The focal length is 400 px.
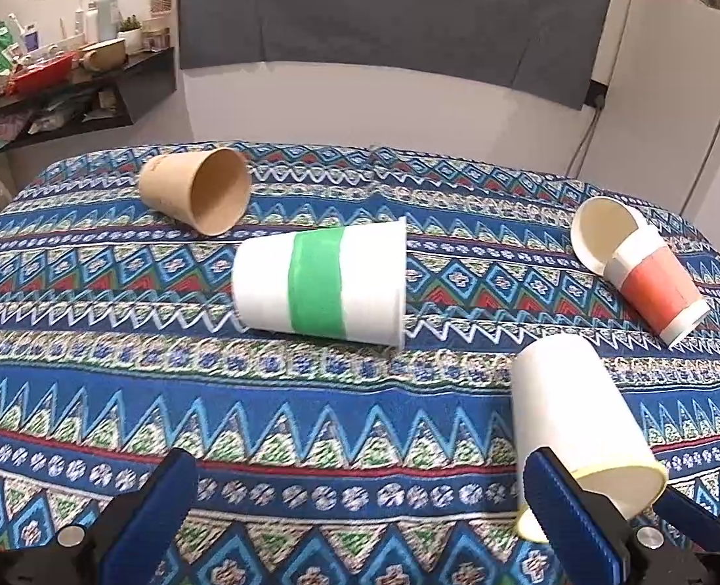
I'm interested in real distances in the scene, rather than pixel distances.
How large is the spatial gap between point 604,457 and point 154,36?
3.927ft

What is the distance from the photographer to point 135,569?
6.3cm

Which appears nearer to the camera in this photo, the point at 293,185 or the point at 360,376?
the point at 360,376

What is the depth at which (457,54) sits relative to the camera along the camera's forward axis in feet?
3.077

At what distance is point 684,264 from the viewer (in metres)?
0.404

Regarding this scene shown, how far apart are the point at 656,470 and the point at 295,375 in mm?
190

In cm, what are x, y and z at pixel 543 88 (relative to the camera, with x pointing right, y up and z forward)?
(53.3, 61.4, 99.6)

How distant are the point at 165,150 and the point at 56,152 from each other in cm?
97.5

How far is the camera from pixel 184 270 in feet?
0.915

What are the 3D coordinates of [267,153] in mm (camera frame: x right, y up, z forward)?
(-103, 158, 429)

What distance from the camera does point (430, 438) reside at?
20.0 centimetres

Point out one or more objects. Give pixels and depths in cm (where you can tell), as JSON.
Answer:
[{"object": "brown cup", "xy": [196, 190]}, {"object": "patterned tablecloth", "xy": [295, 436], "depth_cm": 19.2}, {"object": "orange-banded cup", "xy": [642, 269], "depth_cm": 27.7}, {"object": "green-banded cup", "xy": [321, 289], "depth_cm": 20.1}]

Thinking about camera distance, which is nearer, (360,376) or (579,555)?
(579,555)

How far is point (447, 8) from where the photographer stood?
2.786 feet

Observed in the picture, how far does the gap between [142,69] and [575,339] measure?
1003mm

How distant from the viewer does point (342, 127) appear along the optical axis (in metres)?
1.085

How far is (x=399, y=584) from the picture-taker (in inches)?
5.49

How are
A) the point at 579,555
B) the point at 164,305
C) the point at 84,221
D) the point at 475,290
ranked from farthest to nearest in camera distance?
the point at 84,221 > the point at 475,290 > the point at 164,305 > the point at 579,555
